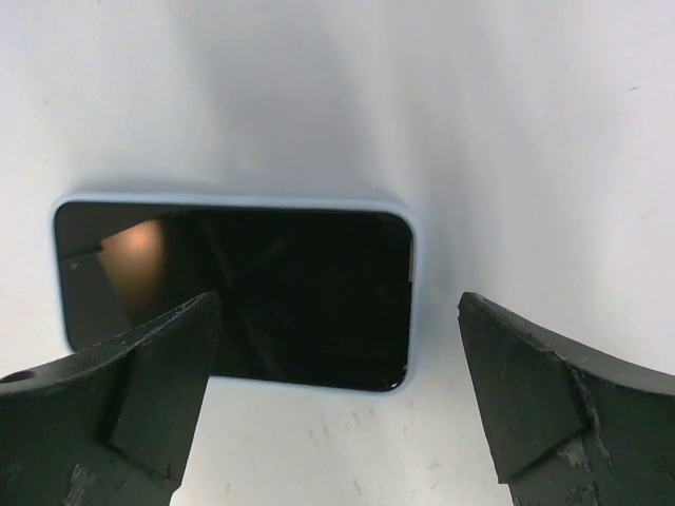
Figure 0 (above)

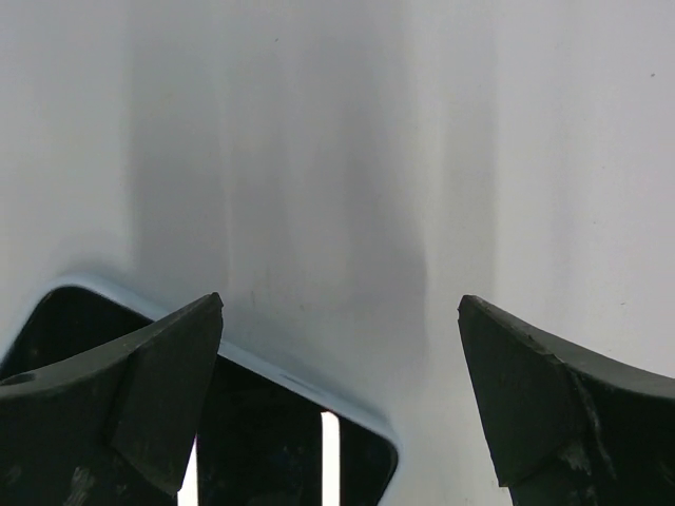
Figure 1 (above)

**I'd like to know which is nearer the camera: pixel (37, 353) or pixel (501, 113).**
pixel (37, 353)

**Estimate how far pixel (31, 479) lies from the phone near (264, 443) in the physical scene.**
about 4.1 inches

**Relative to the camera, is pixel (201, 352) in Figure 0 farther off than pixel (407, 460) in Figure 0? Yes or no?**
no

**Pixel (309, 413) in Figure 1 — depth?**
about 6.3 inches

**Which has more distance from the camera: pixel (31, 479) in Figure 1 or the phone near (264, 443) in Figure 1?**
the phone near (264, 443) in Figure 1

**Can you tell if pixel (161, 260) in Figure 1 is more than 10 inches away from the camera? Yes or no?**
no

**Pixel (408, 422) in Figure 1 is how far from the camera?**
about 6.9 inches

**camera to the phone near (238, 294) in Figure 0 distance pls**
about 6.5 inches

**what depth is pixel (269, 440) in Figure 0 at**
about 7.0 inches

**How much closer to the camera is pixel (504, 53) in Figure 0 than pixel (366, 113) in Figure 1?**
0.9 inches

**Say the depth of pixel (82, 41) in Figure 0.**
about 6.3 inches

